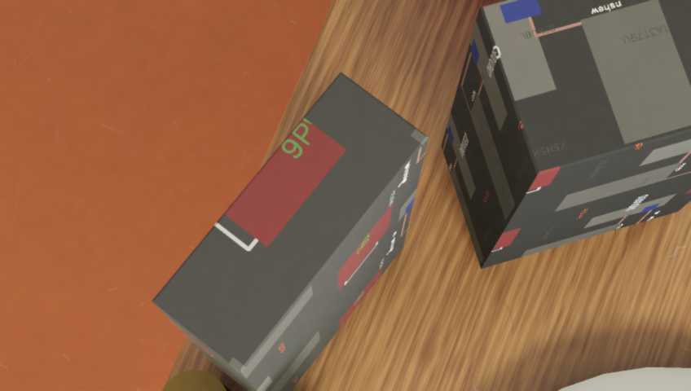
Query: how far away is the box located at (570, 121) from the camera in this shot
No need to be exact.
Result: Around 418 millimetres
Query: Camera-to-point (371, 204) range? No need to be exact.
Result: Around 399 millimetres
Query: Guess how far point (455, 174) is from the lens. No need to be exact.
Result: Around 582 millimetres
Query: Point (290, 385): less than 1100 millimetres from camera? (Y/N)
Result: Y
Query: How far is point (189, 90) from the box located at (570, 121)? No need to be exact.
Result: Around 1172 millimetres
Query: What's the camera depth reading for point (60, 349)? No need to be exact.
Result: Around 1478 millimetres
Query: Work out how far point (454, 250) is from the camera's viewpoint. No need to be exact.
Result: Around 588 millimetres
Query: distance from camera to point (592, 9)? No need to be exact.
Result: Around 428 millimetres
